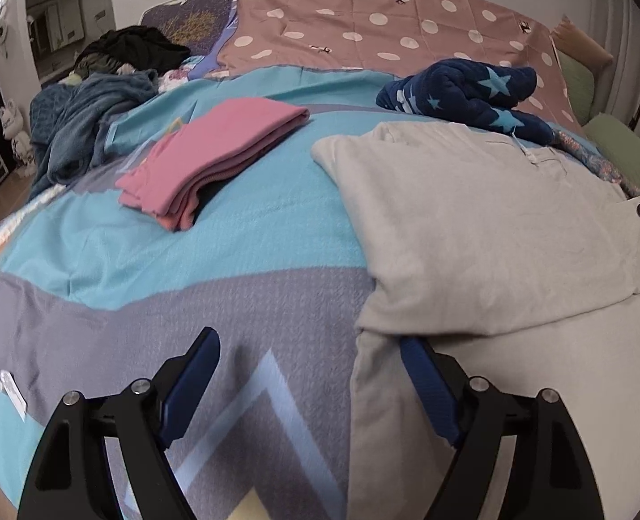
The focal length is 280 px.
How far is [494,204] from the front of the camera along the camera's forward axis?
176 millimetres

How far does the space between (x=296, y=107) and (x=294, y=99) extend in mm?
296

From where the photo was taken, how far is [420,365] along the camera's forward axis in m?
0.092

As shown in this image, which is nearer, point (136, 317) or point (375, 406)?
point (375, 406)

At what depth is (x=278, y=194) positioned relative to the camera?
0.656 feet

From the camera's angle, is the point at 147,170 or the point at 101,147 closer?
the point at 147,170

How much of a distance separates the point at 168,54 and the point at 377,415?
113.4 cm

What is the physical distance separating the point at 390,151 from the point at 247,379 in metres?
0.192

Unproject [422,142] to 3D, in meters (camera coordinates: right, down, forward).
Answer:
(0.096, -0.109, 0.227)

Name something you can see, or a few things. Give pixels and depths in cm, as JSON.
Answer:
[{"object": "navy star-patterned fleece", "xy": [467, 91], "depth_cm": 28.4}, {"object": "pale grey garment", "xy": [485, 234], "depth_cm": 15.5}, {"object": "folded pink garment", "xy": [221, 154], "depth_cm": 24.0}]

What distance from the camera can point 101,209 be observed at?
0.347 meters

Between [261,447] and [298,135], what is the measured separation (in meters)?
0.276

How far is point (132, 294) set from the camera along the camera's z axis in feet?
0.672

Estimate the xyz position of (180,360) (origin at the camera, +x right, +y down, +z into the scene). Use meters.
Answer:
(-0.050, 0.036, 0.085)

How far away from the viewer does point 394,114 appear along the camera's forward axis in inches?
11.71

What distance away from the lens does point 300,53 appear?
63.5 cm

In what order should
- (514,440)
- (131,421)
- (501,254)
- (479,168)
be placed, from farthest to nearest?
(479,168)
(501,254)
(514,440)
(131,421)

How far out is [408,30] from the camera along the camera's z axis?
2.339 feet
